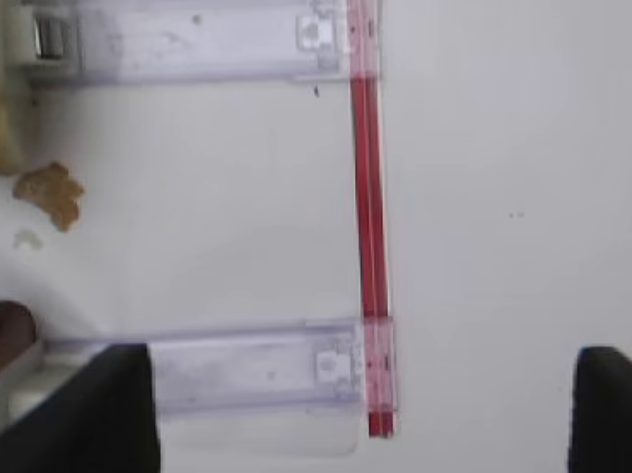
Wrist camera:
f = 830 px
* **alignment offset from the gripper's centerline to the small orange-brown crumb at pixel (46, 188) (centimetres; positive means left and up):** [12.2, -4.9]
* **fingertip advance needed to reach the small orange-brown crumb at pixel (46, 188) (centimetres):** 20.4
